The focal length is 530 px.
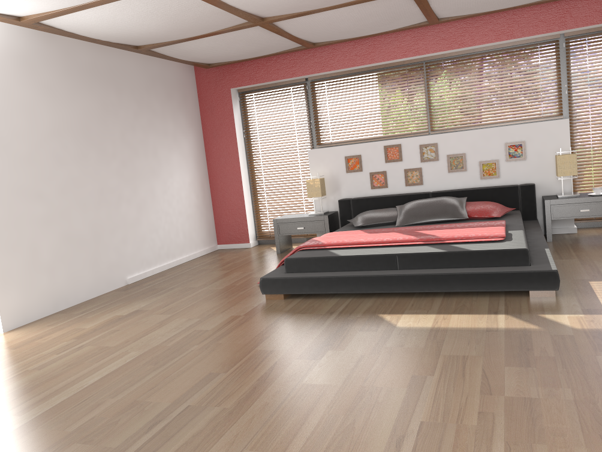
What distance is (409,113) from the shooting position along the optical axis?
638cm

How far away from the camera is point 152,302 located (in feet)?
15.3

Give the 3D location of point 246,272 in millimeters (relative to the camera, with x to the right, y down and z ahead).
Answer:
(-570, 480, 5528)

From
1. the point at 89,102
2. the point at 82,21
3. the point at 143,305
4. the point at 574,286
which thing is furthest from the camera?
the point at 89,102

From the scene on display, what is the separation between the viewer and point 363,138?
6566 millimetres

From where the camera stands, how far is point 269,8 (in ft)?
14.4

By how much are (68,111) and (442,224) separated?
3629 mm

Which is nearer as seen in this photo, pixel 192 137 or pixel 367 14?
pixel 367 14

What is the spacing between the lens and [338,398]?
2.42 m

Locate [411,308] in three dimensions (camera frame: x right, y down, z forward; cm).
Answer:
(76, 56, 365)

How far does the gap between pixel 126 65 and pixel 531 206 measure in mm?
4584

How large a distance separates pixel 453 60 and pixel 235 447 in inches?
208

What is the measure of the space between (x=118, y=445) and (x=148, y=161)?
426 centimetres

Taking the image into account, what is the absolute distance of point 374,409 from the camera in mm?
2279

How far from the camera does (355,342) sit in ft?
10.2

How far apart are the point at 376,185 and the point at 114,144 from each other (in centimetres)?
296

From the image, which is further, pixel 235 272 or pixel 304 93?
pixel 304 93

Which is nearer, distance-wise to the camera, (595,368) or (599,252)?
(595,368)

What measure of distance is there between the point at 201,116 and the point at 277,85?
1.12 m

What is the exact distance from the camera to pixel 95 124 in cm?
528

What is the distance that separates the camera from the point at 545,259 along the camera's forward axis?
150 inches

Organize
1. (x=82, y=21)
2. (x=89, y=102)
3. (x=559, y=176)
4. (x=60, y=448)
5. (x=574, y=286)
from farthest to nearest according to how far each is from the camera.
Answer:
(x=559, y=176), (x=89, y=102), (x=82, y=21), (x=574, y=286), (x=60, y=448)

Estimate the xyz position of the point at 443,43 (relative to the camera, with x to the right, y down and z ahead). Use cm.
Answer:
(158, -203, 590)
